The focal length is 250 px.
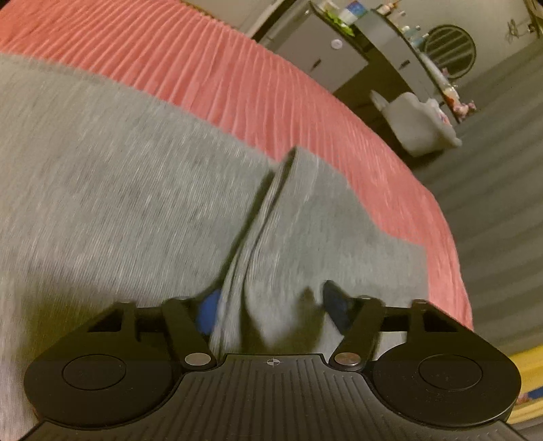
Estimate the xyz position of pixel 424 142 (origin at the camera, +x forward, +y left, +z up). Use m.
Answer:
(1.175, -0.798, 0.448)

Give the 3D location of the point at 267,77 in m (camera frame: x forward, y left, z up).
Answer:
(0.316, 0.013, 0.207)

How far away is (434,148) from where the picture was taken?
1.207 m

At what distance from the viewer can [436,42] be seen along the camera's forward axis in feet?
3.651

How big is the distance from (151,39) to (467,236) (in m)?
1.476

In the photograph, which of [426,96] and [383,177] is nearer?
[383,177]

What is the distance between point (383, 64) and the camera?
3.634 feet

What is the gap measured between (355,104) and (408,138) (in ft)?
1.255

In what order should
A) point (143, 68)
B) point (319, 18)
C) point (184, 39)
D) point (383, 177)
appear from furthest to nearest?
point (319, 18), point (383, 177), point (184, 39), point (143, 68)

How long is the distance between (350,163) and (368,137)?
0.154 m

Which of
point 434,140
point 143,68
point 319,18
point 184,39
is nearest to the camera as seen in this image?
point 143,68

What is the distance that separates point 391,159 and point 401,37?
998 mm

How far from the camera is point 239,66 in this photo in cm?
28.4

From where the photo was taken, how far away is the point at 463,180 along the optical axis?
1.182 m

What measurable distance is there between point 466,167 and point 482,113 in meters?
0.440

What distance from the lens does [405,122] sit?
115.1 centimetres

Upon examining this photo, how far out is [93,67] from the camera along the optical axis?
0.163m

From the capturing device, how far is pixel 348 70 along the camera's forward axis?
1.142 meters

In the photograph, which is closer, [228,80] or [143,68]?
[143,68]

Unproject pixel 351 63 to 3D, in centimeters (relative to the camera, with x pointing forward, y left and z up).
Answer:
(110.1, -38.4, 84.4)

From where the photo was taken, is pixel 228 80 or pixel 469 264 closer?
pixel 228 80

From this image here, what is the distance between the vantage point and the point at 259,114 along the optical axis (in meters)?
0.269

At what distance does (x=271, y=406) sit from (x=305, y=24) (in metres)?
1.355
